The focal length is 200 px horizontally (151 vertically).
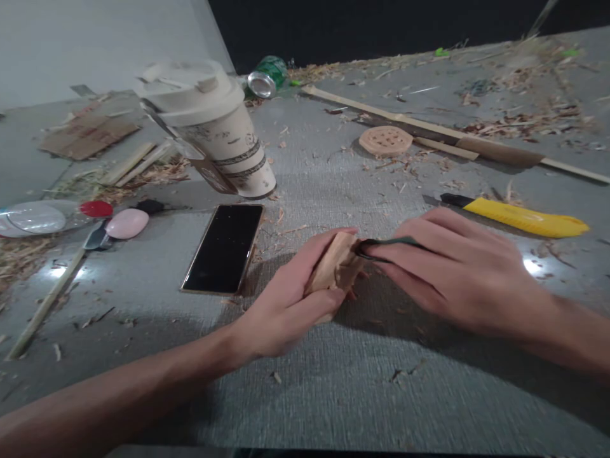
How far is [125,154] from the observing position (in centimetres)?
43.3

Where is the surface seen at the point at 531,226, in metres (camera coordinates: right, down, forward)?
(0.268, -0.004, 0.225)

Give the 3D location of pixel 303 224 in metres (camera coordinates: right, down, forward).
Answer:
(-0.002, -0.007, 0.283)

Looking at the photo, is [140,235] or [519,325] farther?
[140,235]

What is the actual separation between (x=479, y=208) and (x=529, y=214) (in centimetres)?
5.2

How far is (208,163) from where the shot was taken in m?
0.23

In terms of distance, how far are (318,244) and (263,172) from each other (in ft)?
0.55

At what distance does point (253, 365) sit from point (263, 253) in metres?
0.15

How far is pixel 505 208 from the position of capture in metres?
0.23

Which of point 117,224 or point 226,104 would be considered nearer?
point 226,104

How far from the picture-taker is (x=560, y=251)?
0.22 m

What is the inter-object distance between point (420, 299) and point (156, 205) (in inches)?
15.79

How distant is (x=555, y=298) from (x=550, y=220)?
150mm

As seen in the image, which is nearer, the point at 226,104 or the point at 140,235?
the point at 226,104

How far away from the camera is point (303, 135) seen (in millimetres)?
390

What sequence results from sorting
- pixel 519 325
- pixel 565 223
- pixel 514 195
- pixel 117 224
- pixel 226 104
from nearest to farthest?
pixel 519 325 < pixel 226 104 < pixel 565 223 < pixel 514 195 < pixel 117 224

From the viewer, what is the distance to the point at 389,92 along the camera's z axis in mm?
424

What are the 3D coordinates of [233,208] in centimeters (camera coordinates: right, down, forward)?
(-10.6, -3.9, 30.2)

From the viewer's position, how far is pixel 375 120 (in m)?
0.38

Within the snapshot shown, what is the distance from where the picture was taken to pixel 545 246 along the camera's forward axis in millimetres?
224

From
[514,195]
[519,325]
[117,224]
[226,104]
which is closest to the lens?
[519,325]

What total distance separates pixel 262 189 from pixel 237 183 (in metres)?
0.04

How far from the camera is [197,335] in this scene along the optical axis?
230 millimetres
